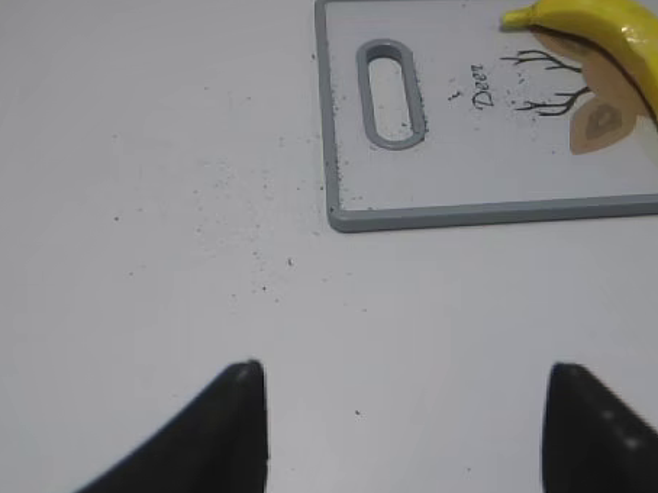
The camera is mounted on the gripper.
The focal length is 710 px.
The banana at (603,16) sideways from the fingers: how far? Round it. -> 5 inches right.
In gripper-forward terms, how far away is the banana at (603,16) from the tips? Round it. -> Approximately 16 inches.
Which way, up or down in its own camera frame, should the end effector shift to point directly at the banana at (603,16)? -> Up.
